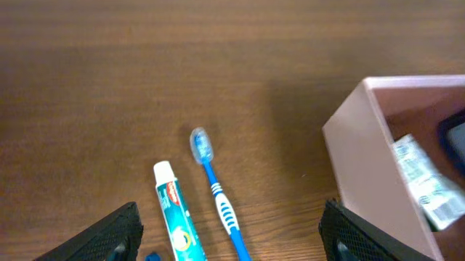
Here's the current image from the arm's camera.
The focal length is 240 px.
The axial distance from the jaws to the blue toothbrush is fourteen centimetres.
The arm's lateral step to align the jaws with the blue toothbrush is three centimetres left.
